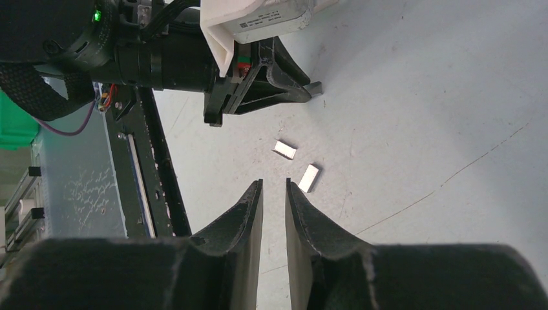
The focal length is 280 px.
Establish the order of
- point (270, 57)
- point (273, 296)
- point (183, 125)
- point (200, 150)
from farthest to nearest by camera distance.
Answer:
point (183, 125)
point (200, 150)
point (273, 296)
point (270, 57)

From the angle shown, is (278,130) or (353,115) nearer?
(353,115)

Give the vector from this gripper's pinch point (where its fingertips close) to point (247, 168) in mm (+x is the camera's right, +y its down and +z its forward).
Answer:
(-32, -2, 176)

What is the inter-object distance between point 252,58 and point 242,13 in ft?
0.155

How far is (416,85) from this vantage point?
22.5 cm

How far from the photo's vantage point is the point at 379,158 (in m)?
0.238

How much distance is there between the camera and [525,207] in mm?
181

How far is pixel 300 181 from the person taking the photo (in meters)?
0.282

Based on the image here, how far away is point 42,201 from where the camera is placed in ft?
2.384

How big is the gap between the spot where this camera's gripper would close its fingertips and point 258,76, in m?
0.091

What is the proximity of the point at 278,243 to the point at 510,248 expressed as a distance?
7.48 inches

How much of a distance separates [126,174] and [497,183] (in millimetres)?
500

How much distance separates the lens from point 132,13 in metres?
0.169

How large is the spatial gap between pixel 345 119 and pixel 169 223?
0.289 meters

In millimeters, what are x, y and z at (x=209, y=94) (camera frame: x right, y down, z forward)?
(-47, -43, 196)

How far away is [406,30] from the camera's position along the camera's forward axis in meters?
0.233

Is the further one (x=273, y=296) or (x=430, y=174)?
(x=273, y=296)

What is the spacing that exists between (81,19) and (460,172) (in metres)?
0.254

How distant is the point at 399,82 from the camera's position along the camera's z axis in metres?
0.233

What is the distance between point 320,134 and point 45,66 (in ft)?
0.690

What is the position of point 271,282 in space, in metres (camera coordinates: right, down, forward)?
(-0.005, 0.134, 0.293)

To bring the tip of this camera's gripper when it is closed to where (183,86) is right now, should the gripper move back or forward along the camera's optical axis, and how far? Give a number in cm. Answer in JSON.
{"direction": "forward", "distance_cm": 4.3}

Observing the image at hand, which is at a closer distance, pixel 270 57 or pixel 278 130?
pixel 270 57

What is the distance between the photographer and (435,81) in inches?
8.57

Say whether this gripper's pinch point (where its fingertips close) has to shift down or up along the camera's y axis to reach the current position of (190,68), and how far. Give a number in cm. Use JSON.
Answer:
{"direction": "up", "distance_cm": 7.3}

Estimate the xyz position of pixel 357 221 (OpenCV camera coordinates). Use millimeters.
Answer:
(71, 58, 245)

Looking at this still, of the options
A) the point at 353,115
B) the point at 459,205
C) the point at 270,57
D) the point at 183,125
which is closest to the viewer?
the point at 270,57
